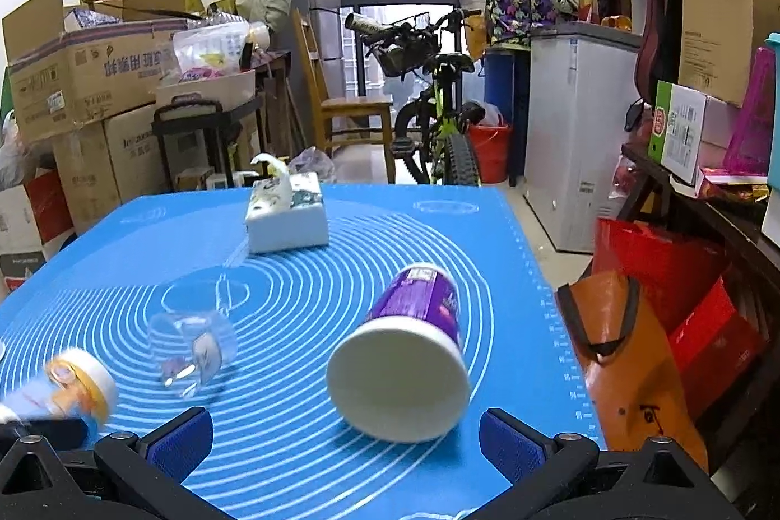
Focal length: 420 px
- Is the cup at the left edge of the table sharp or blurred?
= It is blurred.
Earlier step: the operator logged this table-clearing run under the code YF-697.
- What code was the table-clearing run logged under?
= YF-697
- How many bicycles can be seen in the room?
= There is one bicycle.
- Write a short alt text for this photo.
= A gripper's view of cups and a tissue box on a blue mat in a cluttered room.
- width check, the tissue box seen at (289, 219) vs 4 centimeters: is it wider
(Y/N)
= Y.
